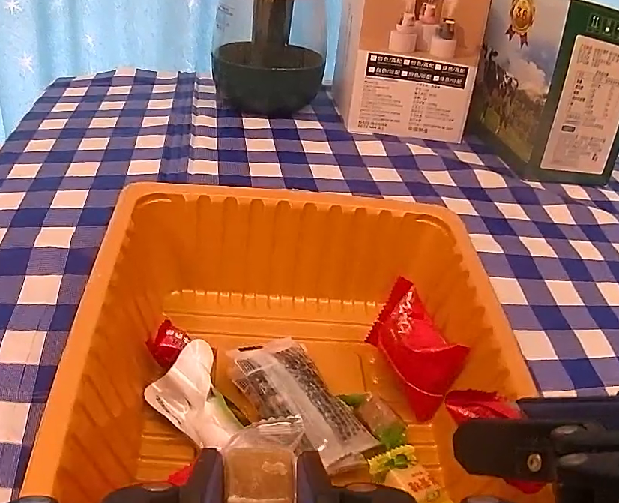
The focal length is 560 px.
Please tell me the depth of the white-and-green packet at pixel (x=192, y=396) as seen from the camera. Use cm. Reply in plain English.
I'd say 25.7 centimeters.
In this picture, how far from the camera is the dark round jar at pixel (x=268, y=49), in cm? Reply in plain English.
58.4 centimeters from the camera.
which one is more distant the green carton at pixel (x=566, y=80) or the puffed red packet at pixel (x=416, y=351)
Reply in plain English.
The green carton lies farther out.
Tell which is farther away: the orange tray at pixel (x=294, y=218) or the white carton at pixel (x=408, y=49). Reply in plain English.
The white carton, I'd say.
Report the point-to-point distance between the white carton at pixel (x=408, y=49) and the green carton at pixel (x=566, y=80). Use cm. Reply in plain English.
~16.3 centimeters
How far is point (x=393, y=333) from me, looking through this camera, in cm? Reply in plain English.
Estimated at 30.2 centimeters.
